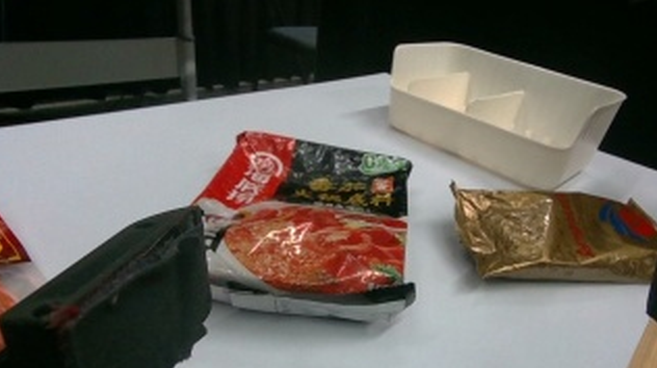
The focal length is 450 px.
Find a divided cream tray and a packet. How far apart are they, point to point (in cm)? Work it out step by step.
Divided cream tray: pixel (514, 115), depth ≈ 54.4 cm
Packet: pixel (562, 235), depth ≈ 32.4 cm
Offset across the image ≈ 13.6 cm
Depth offset = 54.4 - 32.4 = 22.0 cm
Straight-line distance = sqrt(offset across the image^2 + depth offset^2) = sqrt(13.6^2 + 22.0^2) = 25.9 cm
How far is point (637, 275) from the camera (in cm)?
32.9
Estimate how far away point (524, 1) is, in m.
0.968
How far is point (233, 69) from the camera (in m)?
2.560
